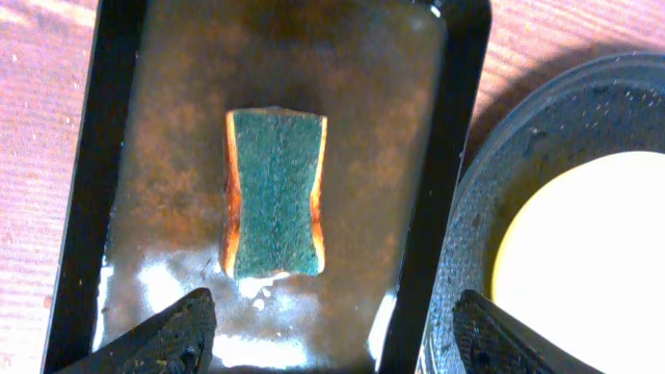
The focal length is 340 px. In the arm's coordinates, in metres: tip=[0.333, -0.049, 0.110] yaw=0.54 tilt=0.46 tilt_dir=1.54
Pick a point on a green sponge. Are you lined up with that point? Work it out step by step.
Green sponge: at (276, 194)
Where the gripper would land: (290, 239)
Error right in the picture ≈ -0.008 m
Error up in the picture ≈ 0.023 m
Picture right, in the arm's axes = (cos(yaw), sin(yaw)) = (cos(0.54), sin(0.54)) = (0.858, 0.514)
Picture up, in the arm's axes = (-sin(yaw), cos(yaw)) = (-0.514, 0.858)
Move = error right * picture right + error up * picture up = -0.008 * (0.858, 0.514) + 0.023 * (-0.514, 0.858) = (-0.019, 0.016) m
New position = tip + move = (0.333, -0.049) + (-0.019, 0.016) = (0.314, -0.033) m
Distance to move = sqrt((-0.019)^2 + 0.016^2) = 0.025 m
Lined up (within 0.02 m)? 0.025 >= 0.02, so no
